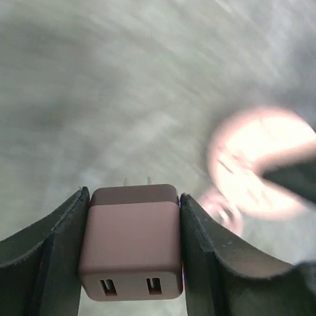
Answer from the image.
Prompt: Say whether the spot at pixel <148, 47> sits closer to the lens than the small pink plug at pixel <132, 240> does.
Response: No.

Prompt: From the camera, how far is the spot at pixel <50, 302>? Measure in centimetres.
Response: Around 8.1 centimetres.

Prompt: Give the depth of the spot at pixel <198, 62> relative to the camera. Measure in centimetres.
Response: Around 28.0 centimetres.

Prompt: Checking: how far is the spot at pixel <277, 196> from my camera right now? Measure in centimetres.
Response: Around 29.0 centimetres.

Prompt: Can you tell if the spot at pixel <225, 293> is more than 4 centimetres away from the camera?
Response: Yes.

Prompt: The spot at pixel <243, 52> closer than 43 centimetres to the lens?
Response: Yes.

